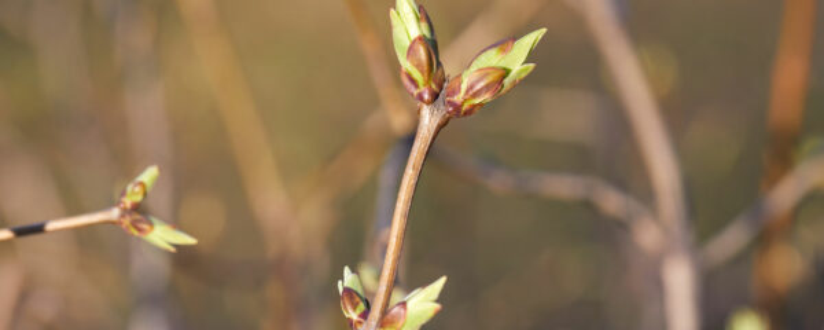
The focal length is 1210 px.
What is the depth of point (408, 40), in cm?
14.3
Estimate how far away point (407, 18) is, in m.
0.143
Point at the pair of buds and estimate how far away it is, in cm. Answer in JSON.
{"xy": [147, 222], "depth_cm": 16.5}
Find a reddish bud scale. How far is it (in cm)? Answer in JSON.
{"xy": [425, 70], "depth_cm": 14.1}
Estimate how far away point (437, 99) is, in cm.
14.2
